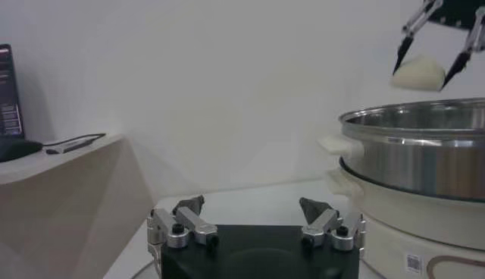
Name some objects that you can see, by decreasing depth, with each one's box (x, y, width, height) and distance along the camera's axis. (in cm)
- black monitor: [0, 45, 25, 94]; 64.5 cm
- black computer mouse: [0, 138, 43, 24]; 48.3 cm
- white electric steamer pot: [319, 99, 166, 179]; 27.5 cm

